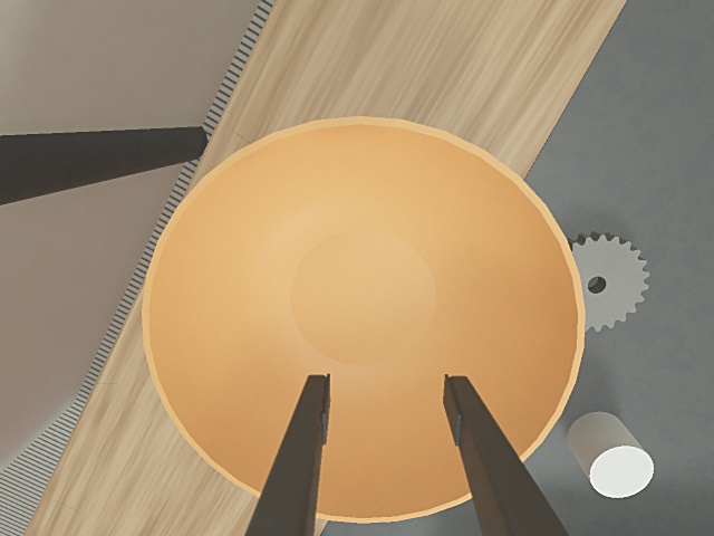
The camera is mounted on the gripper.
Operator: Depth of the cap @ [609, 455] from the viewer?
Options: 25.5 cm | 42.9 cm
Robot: 25.5 cm
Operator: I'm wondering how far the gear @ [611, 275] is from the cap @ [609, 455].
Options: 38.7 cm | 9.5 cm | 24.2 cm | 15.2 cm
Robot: 9.5 cm
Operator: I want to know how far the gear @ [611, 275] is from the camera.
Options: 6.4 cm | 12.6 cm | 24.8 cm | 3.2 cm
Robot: 24.8 cm
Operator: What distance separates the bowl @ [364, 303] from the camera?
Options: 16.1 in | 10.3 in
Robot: 10.3 in
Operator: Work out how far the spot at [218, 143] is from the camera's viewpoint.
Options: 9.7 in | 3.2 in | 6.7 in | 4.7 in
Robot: 9.7 in
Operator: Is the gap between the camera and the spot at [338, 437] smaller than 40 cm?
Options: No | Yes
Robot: Yes
